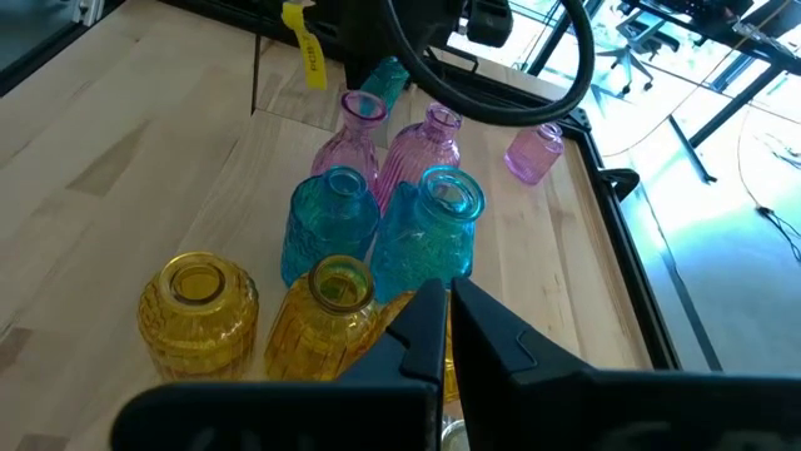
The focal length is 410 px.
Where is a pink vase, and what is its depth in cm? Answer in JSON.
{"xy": [423, 148], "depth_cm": 32.6}
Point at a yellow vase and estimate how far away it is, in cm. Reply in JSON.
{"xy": [198, 302], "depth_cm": 20.3}
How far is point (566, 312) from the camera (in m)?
0.466
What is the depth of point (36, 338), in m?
0.284
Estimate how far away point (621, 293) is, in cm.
51.6
